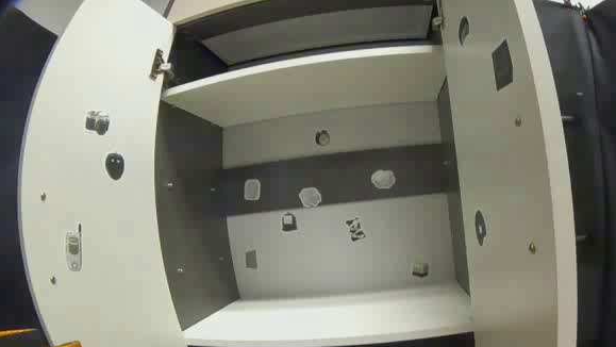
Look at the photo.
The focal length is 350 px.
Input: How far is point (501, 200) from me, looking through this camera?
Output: ~24.0 cm.
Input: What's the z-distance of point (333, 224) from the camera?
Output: ~71.7 cm.
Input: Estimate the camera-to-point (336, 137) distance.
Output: ~74.2 cm.
